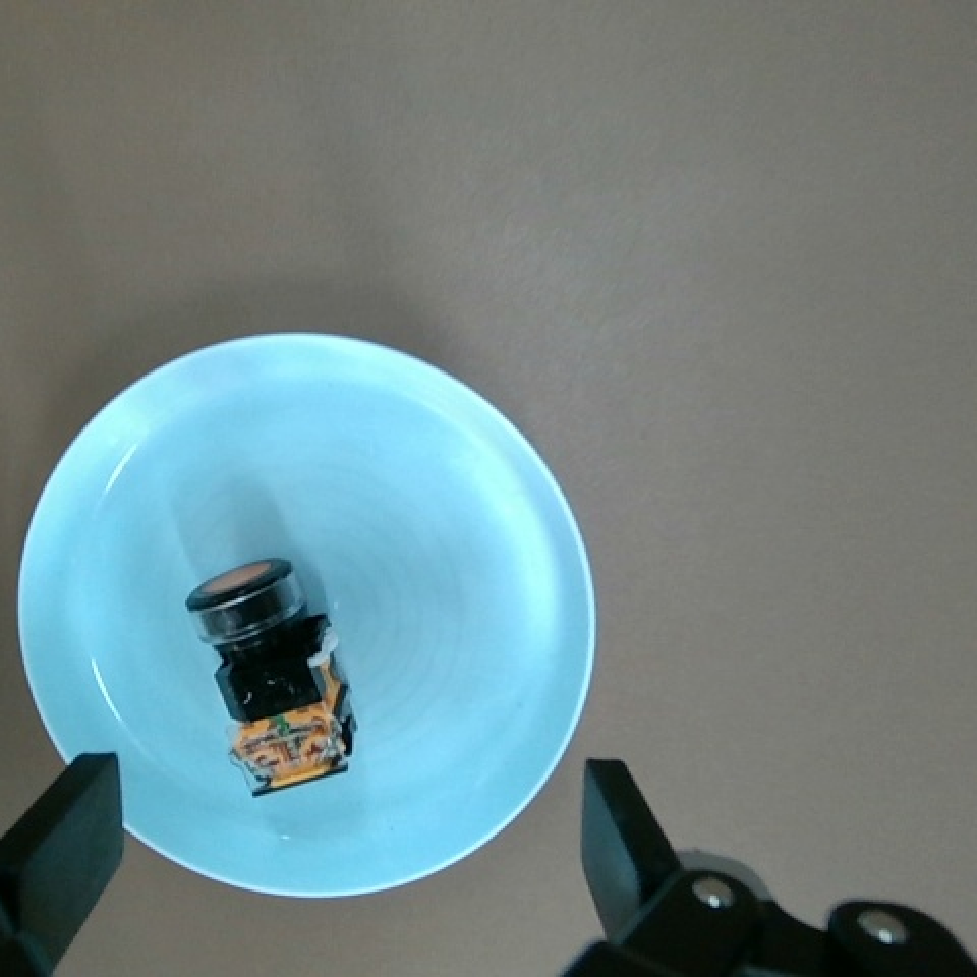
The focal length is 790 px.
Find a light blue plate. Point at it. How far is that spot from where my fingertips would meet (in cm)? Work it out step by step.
Where the fingertips would meet: pixel (360, 778), depth ≈ 16.4 cm
Light blue plate: pixel (328, 452), depth ≈ 25.9 cm
Forward = object depth − fingertip depth = 25.9 − 16.4 = 9.5 cm
Right of the fingertips ≈ -1.7 cm
Down from the fingertips ≈ -7.2 cm
Total distance = √(forward² + right² + down²) = √(9.5² + (-1.7)² + (-7.2)²) = 12.0 cm
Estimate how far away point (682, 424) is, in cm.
25.6
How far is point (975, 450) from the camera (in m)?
0.253
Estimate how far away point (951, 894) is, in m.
0.275
